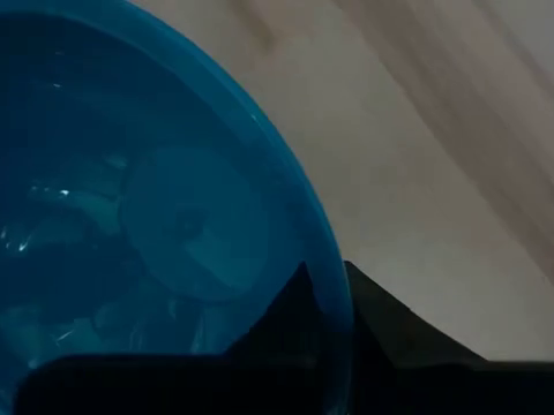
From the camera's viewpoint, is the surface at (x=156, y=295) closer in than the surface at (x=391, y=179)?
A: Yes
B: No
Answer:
A
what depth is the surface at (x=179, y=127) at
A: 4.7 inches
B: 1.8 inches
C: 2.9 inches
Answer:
A
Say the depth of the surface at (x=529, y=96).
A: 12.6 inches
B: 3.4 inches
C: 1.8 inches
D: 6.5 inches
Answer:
D
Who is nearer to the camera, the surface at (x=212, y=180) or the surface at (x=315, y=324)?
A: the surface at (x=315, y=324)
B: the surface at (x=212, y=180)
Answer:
A
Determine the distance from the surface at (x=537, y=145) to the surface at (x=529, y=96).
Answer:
0.9 inches
